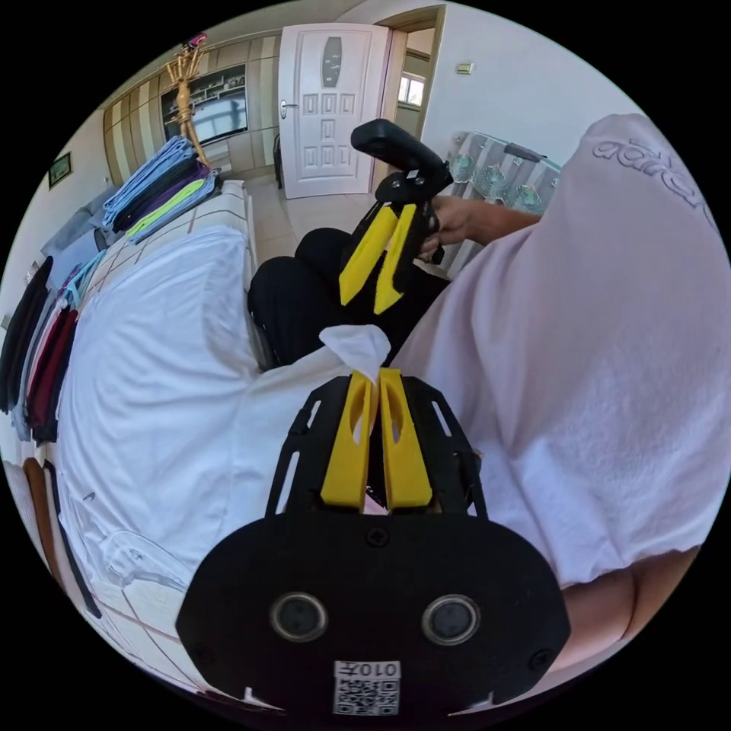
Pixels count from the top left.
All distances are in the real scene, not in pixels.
d(the point at (357, 317), the point at (402, 480)) = 31.5 cm
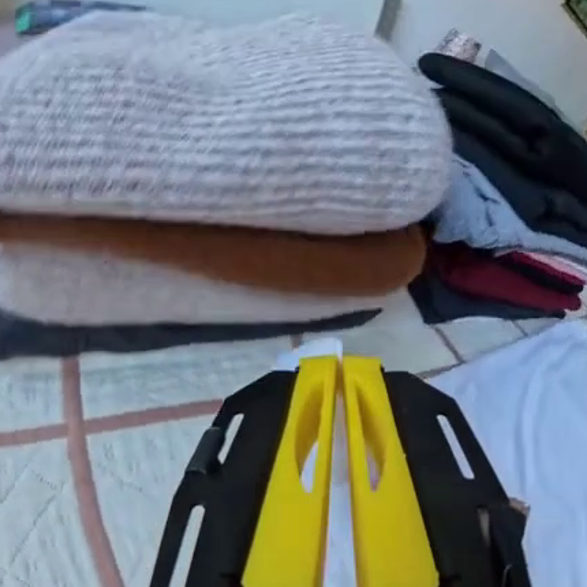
d(the point at (537, 539), the point at (453, 51)) = 255.0 cm
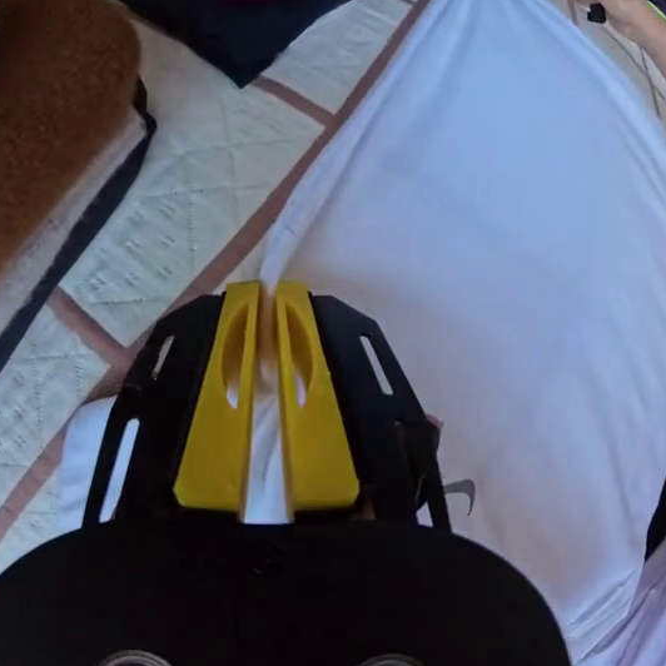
d(the point at (403, 234), the point at (343, 178)) = 5.3 cm
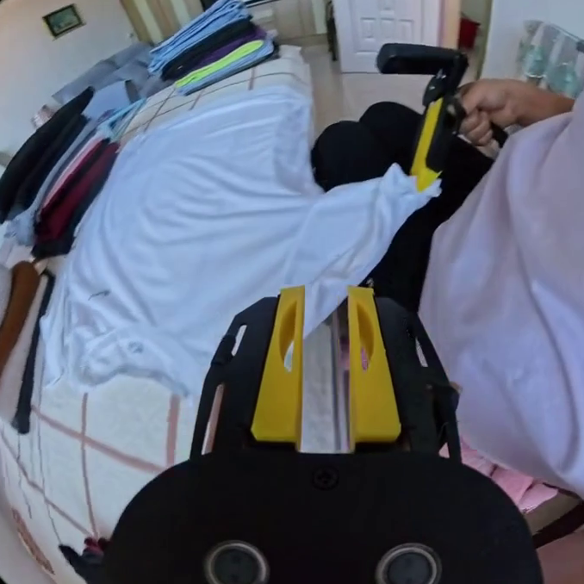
d(the point at (256, 204), the point at (406, 363)) = 33.2 cm
